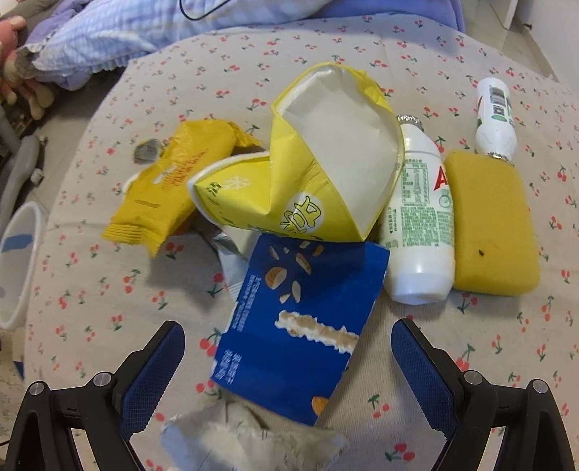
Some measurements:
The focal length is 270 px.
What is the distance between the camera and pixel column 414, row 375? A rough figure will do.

3 inches.

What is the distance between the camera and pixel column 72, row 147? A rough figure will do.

30 inches.

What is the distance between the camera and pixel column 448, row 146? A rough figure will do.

7 inches.

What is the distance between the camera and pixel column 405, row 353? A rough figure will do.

3 inches.

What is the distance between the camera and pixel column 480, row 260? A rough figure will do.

5 inches.

